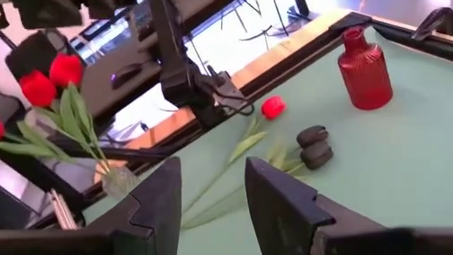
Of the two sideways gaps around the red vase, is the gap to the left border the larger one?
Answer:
Yes.
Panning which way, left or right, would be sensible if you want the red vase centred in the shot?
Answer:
Right.
